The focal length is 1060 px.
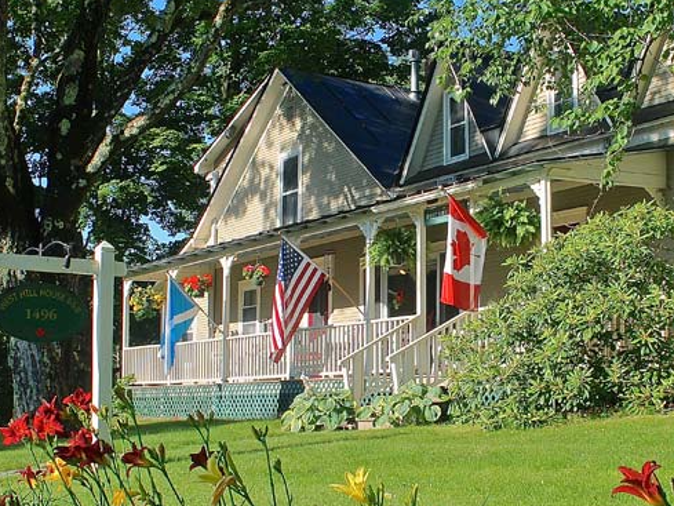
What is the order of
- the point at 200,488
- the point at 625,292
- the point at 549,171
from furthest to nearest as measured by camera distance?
1. the point at 549,171
2. the point at 625,292
3. the point at 200,488

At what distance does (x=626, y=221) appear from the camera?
43.0ft

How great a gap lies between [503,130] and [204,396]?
8467mm

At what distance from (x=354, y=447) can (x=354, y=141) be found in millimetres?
12677

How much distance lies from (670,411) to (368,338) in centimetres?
662

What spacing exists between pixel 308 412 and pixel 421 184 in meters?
7.01

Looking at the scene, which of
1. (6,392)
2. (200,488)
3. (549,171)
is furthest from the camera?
(6,392)

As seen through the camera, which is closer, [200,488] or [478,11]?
[200,488]

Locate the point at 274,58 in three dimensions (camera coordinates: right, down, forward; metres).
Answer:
(-1.65, -5.17, 28.39)

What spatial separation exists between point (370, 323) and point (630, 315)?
235 inches

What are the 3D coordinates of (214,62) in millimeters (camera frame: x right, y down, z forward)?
(-3779, -5851, 32789)

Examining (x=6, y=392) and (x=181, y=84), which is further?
(x=6, y=392)

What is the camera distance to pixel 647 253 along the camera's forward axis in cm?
1290

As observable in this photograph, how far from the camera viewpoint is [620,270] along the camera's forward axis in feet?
41.9

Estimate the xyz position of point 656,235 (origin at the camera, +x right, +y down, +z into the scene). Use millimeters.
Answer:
(3927, -218, 13085)

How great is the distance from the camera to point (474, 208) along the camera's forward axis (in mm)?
16437

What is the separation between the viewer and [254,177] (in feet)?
85.7

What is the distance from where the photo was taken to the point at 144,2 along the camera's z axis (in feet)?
59.8

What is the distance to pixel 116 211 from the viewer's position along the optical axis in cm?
3669

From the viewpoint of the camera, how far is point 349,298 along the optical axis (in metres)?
21.1

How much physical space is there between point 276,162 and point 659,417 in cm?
1542

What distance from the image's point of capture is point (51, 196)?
36.1ft
